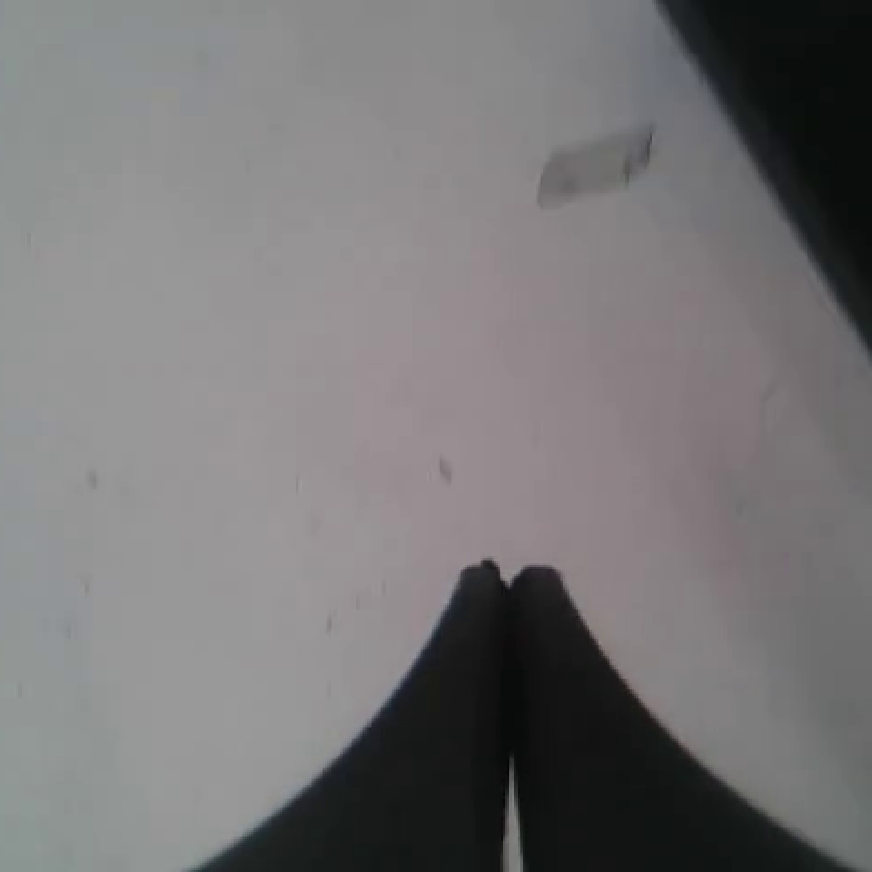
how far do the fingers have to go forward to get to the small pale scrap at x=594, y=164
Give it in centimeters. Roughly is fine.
29 cm
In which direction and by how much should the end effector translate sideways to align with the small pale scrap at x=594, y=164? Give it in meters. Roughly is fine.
right by 0.04 m
